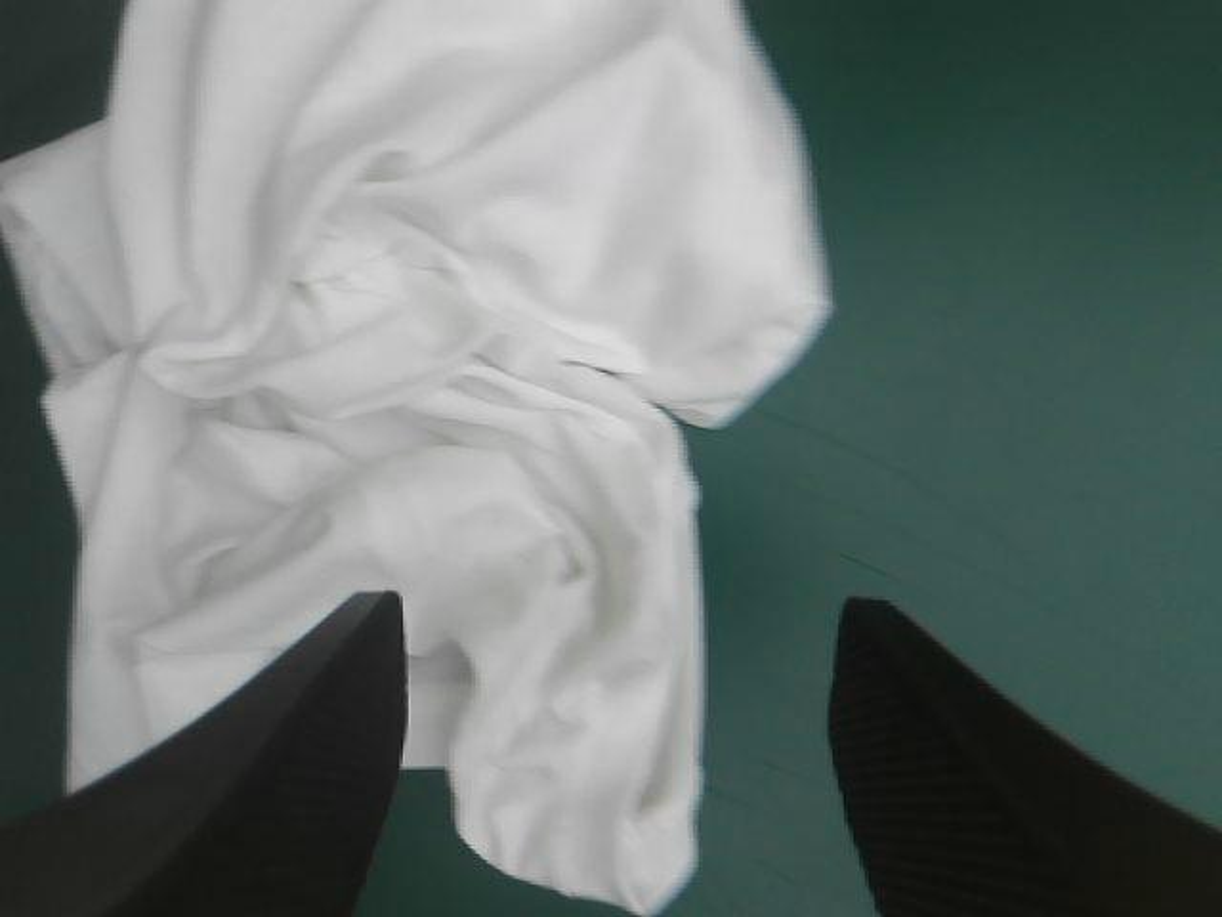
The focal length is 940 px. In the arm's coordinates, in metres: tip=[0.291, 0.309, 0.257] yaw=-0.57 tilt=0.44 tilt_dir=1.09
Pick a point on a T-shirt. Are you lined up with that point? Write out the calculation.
T-shirt: pixel (422, 344)
Spot straight below the gripper: (633, 570)
Offset right in the image: about -0.054 m
Offset up in the image: about 0.058 m
Image right, in the arm's axes = (cos(yaw), sin(yaw)) = (cos(-0.57), sin(-0.57)) = (0.842, -0.540)
Image up, in the arm's axes = (-sin(yaw), cos(yaw)) = (0.540, 0.842)
Move = offset right * image right + offset up * image up = -0.054 * (0.842, -0.540) + 0.058 * (0.540, 0.842) = (-0.014, 0.078) m
Target = tip + move = (0.291, 0.309) + (-0.014, 0.078) = (0.277, 0.387) m
Length of the move = sqrt((-0.014)^2 + 0.078^2) = 0.079 m
Lined up (within 0.02 m)? 0.079 >= 0.02, so no
